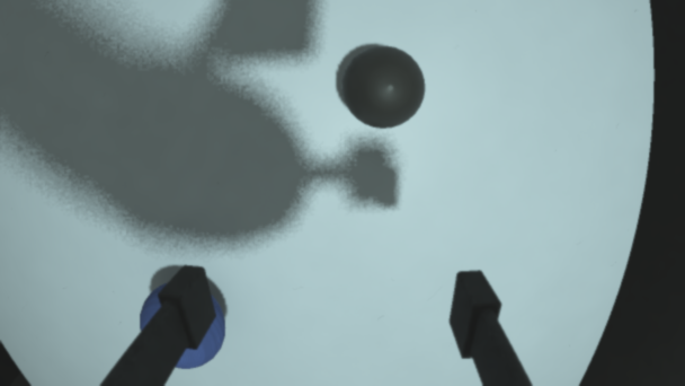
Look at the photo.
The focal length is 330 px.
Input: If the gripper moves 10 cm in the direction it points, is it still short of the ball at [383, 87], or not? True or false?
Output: false
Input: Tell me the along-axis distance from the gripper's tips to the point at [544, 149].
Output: around 10.5 cm
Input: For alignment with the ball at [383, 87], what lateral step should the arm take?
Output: right: 2.0 cm
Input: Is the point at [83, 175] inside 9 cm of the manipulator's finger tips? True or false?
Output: false
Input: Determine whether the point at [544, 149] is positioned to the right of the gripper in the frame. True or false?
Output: true
